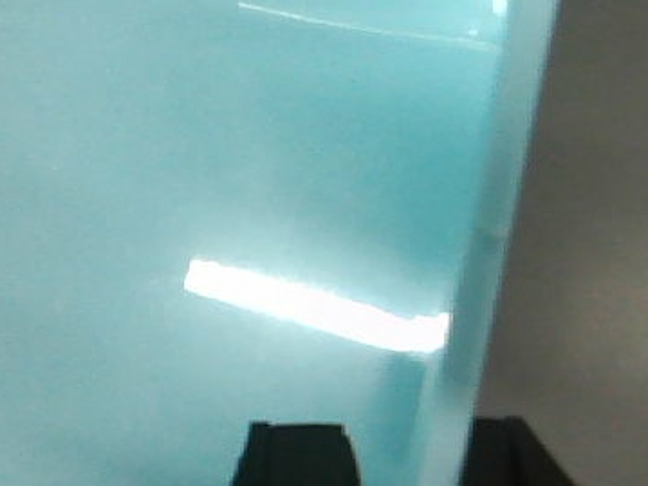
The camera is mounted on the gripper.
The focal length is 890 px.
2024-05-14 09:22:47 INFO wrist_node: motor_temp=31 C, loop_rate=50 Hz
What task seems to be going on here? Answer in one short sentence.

The gripper seems to be held over a light blue surface, but no clear task can be made out.

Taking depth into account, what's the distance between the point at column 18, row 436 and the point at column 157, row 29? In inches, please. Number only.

3.8

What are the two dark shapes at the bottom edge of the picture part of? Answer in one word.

Gripper

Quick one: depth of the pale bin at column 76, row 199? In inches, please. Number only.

8.1

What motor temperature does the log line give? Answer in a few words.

31 C

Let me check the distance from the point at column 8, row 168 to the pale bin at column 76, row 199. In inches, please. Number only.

0.7

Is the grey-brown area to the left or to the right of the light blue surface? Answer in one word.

Right

